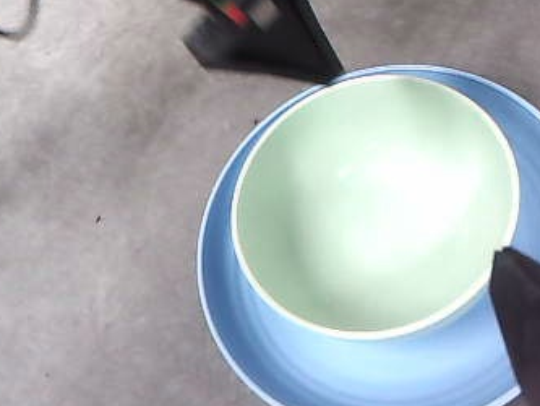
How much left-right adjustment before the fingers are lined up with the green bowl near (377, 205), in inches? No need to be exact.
3 inches right.
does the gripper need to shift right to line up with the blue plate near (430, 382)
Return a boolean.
True
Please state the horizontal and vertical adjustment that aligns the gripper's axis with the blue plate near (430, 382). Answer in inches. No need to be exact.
4 inches right, 7 inches down.
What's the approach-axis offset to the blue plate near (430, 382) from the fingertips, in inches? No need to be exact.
Approx. 6 inches.
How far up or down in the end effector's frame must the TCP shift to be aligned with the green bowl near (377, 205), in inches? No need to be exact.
5 inches down.
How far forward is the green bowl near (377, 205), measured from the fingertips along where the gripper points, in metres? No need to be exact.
Approx. 0.25 metres.
